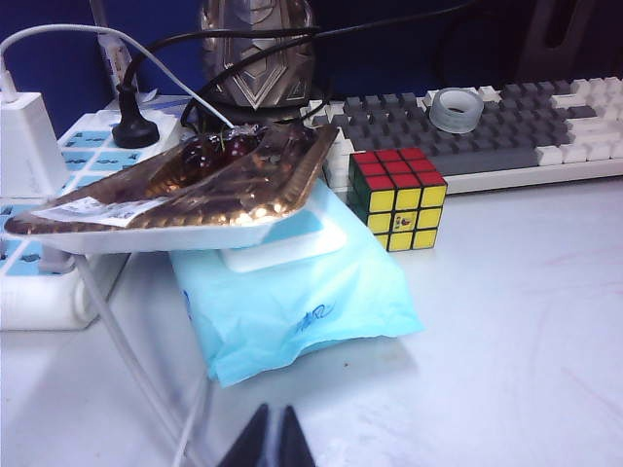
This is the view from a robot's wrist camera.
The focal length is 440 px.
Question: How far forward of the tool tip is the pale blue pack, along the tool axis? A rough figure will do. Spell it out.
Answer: Twelve centimetres.

